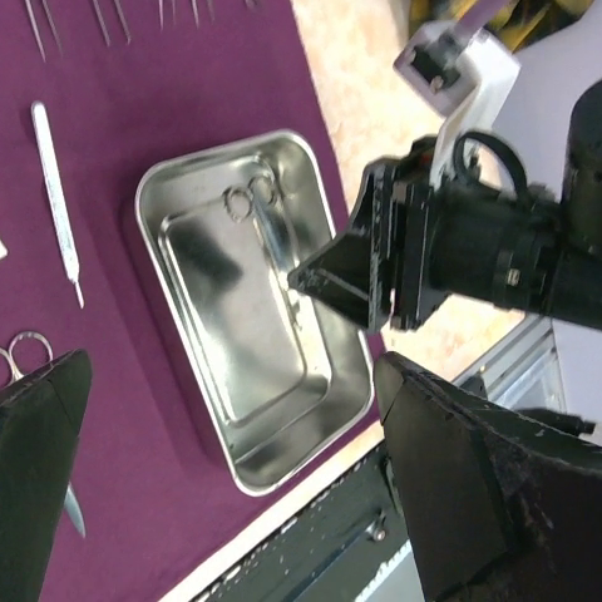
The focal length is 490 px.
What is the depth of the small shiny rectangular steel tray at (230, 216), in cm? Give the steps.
Real size ~ 23.9 cm
Edges: (215, 148), (303, 464)
Apparent size = sqrt((303 - 215)**2 + (464 - 148)**2) = 328 px
Depth = focal length * real size / apparent size = 490 * 23.9 / 328 = 35.7 cm
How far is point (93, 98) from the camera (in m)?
0.320
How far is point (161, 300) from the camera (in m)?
0.326
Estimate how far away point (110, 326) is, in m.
0.329
